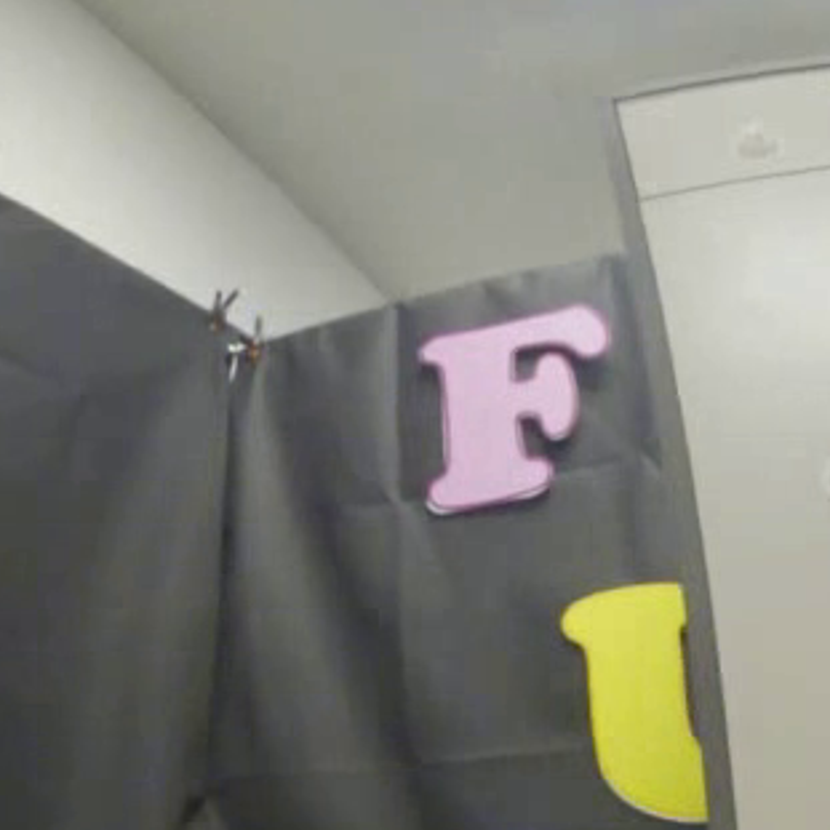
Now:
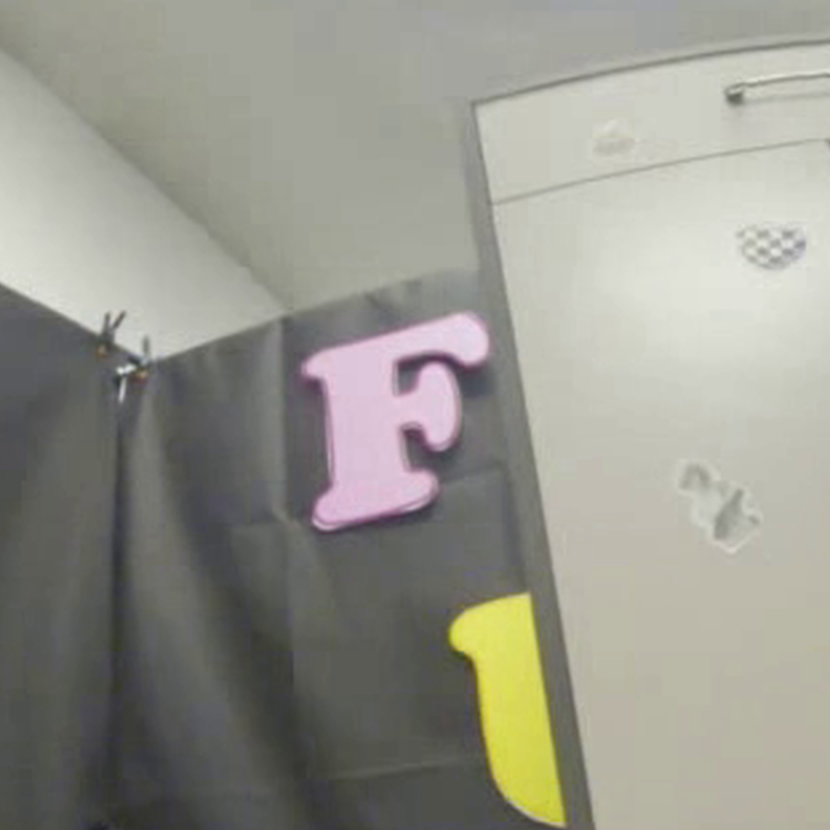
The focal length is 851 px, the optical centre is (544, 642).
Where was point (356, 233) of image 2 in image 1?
[459, 223]
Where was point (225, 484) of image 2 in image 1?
[339, 464]
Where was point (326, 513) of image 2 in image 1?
[441, 497]
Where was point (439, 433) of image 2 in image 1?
[556, 423]
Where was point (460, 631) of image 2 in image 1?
[573, 619]
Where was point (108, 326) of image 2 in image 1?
[219, 304]
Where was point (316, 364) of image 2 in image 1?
[432, 350]
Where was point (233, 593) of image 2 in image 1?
[345, 574]
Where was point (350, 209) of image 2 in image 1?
[455, 199]
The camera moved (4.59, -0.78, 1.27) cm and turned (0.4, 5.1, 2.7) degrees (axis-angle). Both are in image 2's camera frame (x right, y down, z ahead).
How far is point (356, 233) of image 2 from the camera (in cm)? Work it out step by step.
Same point in image 1: (459, 223)
Lens distortion: too large to triangulate
Depth: about 246.0 cm
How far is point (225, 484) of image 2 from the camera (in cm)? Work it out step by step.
Same point in image 1: (339, 464)
Lens distortion: too large to triangulate
Depth: about 118.0 cm
